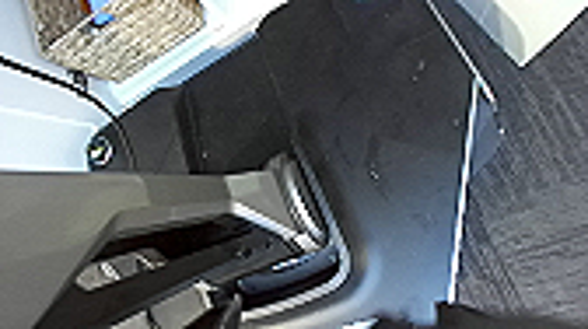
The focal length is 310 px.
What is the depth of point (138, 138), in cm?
56.2
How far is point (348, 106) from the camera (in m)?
0.416
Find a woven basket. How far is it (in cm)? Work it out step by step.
Pixel: (110, 50)
Edge pixels: (40, 40), (180, 40)
Size in pixels = 180 - 40 = 140 px
Actual size: about 31.3 cm
Depth = focal length * actual size / size in pixels = 310 * 31.3 / 140 = 69.3 cm
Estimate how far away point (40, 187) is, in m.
0.130
